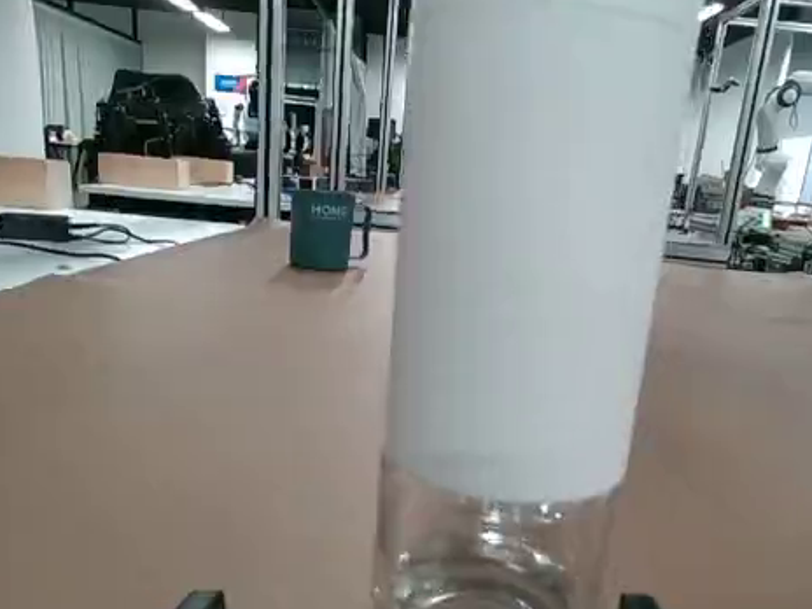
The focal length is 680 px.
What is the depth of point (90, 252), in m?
0.861
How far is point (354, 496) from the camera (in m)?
0.288
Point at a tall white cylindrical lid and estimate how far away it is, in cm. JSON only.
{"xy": [548, 84], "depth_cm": 11.8}
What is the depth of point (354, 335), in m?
0.556
